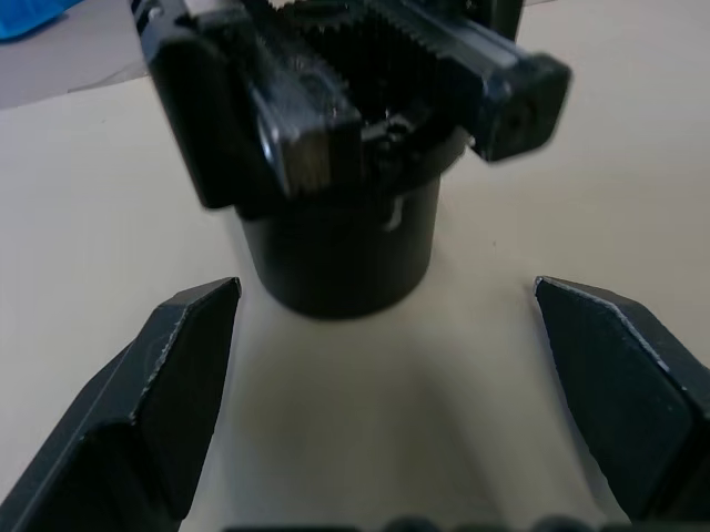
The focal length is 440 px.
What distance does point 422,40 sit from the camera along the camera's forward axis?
6.4cm

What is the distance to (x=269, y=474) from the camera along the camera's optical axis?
0.299 feet

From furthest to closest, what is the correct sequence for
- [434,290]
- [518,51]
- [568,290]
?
[434,290] > [568,290] > [518,51]

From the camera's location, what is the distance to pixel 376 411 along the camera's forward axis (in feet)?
0.33

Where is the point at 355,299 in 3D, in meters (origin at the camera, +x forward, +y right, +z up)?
(0.110, 0.000, -0.009)

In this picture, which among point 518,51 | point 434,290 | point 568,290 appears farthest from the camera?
point 434,290

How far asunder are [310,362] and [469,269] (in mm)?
51

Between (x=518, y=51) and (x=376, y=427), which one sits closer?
(x=518, y=51)

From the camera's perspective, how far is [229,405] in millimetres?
102

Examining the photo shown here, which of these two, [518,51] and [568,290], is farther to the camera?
[568,290]

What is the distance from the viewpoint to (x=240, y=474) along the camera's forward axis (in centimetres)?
9.1

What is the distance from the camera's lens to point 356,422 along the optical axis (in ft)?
0.32

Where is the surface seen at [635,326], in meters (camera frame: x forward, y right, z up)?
(0.069, 0.044, -0.010)

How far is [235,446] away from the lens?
95 mm

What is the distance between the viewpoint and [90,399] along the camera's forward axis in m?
0.06

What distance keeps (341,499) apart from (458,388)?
0.04 m

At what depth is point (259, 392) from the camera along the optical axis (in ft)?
0.34

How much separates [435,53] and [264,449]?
0.08 metres

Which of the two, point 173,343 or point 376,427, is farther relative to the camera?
point 376,427

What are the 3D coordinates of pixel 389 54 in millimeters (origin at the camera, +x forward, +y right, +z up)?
(72, 6, 34)

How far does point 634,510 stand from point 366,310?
2.66 inches

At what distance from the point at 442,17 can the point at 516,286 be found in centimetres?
7.4

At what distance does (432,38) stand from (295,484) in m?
0.09
